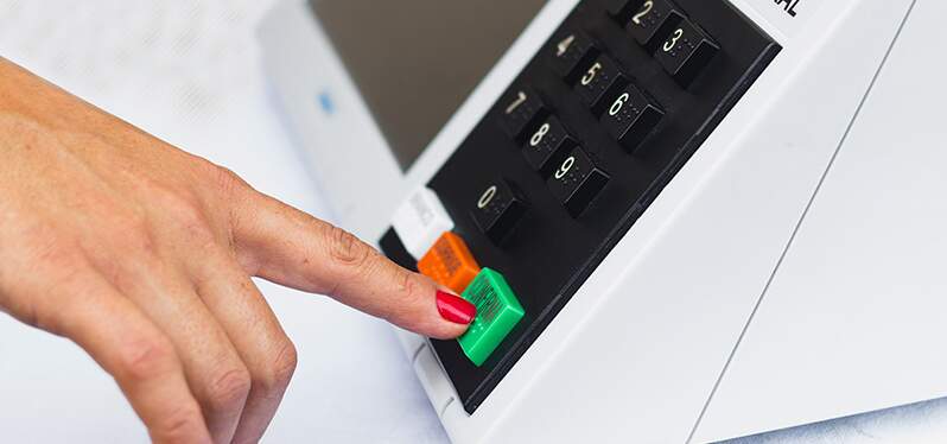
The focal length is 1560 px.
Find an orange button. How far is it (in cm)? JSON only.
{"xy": [450, 262], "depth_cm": 47.2}
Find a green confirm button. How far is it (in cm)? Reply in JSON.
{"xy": [489, 315], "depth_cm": 44.7}
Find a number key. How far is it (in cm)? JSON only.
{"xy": [577, 182], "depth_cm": 44.2}
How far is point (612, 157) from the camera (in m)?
0.44
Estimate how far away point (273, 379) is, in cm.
41.4
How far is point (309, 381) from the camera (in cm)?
50.0
